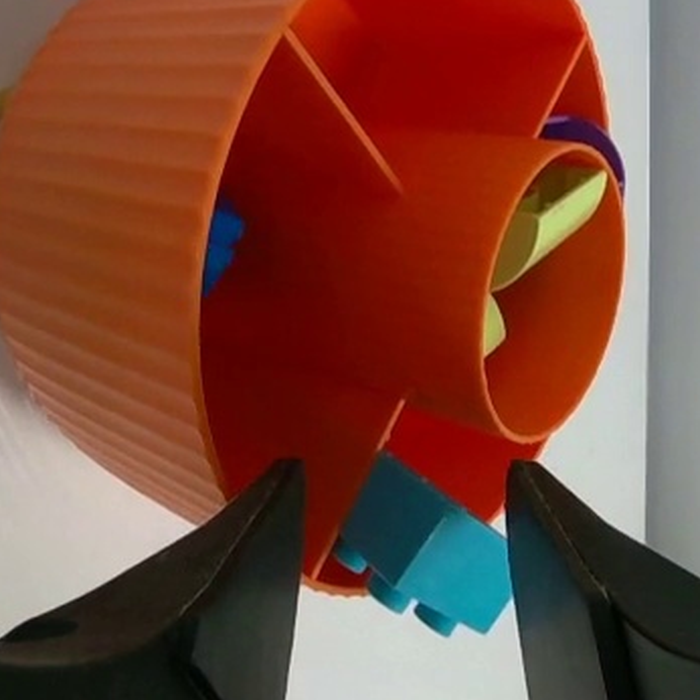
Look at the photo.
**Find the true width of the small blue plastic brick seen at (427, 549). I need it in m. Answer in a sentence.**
From the image, the width of the small blue plastic brick seen at (427, 549) is estimated at 0.025 m.

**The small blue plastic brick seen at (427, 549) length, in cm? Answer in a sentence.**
Lengthwise, the small blue plastic brick seen at (427, 549) comes in at around 3.8 cm.

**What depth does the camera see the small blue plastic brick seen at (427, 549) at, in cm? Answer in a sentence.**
The estimated depth of the small blue plastic brick seen at (427, 549) from the camera is 15.5 cm.

